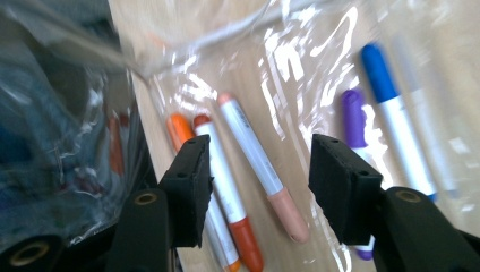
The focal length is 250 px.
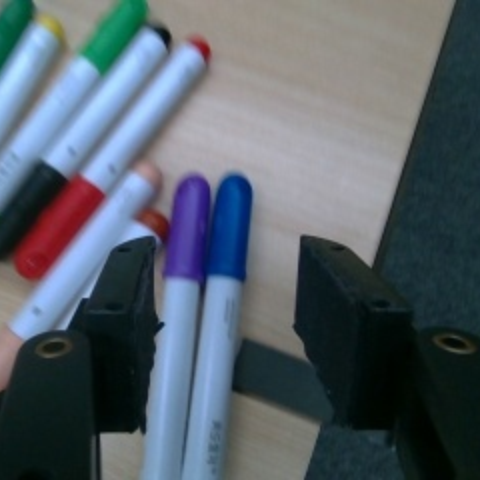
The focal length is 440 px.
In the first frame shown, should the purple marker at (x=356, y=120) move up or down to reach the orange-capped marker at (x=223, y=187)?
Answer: down
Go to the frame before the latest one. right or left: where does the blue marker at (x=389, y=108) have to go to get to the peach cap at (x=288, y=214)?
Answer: left
